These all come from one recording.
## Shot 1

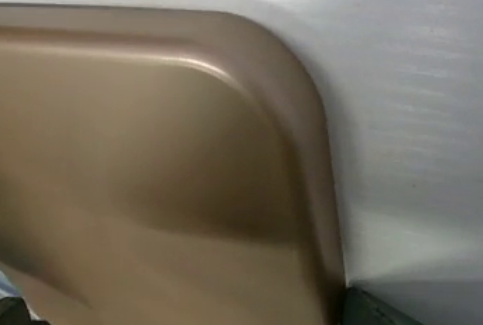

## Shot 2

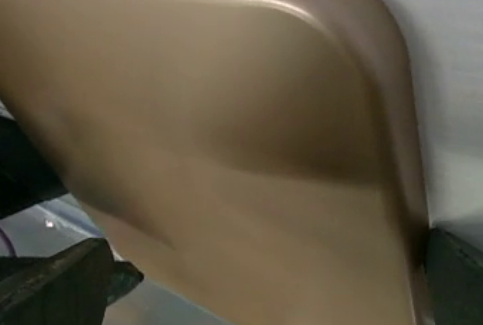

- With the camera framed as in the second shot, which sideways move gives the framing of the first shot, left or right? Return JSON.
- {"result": "right"}
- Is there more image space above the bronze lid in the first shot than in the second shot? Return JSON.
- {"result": "yes"}
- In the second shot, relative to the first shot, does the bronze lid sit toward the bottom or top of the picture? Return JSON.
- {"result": "top"}
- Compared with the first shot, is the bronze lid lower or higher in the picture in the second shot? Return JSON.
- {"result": "higher"}
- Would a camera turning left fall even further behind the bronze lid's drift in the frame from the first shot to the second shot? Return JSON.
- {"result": "yes"}
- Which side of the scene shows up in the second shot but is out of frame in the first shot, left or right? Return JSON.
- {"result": "left"}
